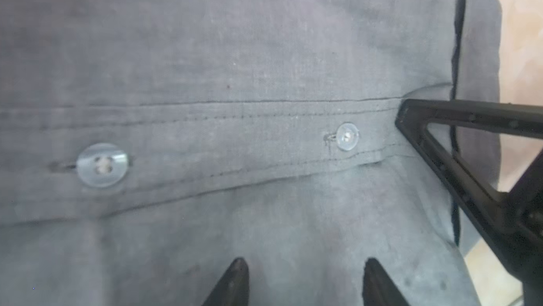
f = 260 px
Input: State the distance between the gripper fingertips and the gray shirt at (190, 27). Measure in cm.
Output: 9.1 centimetres
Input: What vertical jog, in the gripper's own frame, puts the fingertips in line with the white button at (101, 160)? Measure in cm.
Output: up by 4.1 centimetres
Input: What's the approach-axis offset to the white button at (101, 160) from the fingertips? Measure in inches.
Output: 0.4 inches
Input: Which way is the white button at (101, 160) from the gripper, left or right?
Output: left
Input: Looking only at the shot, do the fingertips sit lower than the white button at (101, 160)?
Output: yes
